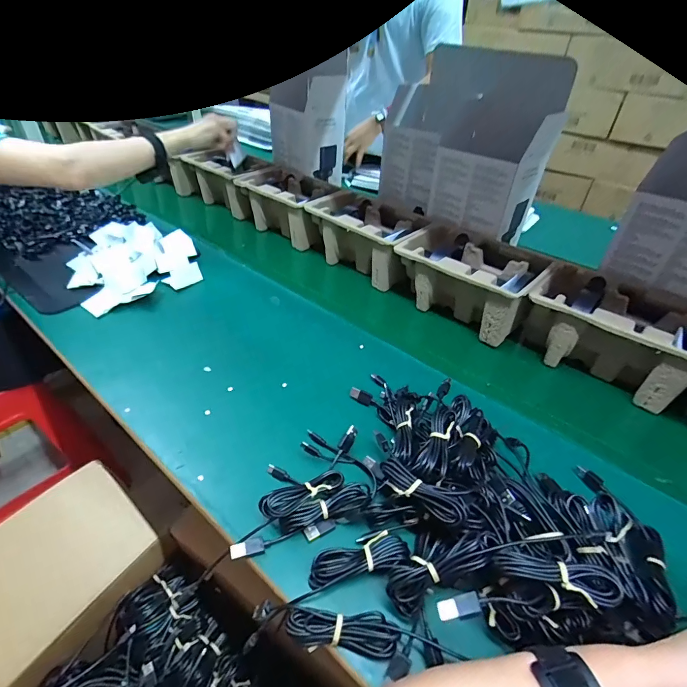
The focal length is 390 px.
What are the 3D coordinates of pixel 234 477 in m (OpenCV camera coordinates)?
(-0.121, 0.149, 0.436)

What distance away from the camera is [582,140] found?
1702mm

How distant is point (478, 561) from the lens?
0.324 meters

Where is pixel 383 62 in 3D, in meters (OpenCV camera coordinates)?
(0.121, -0.859, 1.196)

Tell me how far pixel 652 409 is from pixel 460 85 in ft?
2.145

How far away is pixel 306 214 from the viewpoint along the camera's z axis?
79.5cm

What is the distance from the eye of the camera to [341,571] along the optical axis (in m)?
0.356

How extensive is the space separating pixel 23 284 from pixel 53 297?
0.273 ft

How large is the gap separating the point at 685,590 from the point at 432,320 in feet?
1.498

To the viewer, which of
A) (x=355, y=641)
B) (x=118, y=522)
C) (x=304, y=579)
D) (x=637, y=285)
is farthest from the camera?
(x=118, y=522)

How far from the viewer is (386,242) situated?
67.4 cm

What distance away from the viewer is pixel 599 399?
581mm

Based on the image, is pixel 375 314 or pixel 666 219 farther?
pixel 375 314

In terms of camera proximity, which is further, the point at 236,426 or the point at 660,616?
the point at 236,426

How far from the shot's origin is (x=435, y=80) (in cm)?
79.9

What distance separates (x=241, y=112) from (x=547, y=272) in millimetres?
1372

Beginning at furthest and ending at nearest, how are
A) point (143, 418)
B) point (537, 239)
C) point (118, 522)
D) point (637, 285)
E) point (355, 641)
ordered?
point (537, 239) > point (118, 522) > point (637, 285) > point (143, 418) > point (355, 641)

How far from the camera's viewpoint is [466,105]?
74.6 cm

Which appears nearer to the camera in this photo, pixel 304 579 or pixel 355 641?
pixel 355 641

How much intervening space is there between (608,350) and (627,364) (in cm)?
3.3

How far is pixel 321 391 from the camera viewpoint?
0.538 m

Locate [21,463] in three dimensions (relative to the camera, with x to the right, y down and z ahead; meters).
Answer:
(-1.000, 0.373, 1.218)

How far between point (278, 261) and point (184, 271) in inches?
10.61
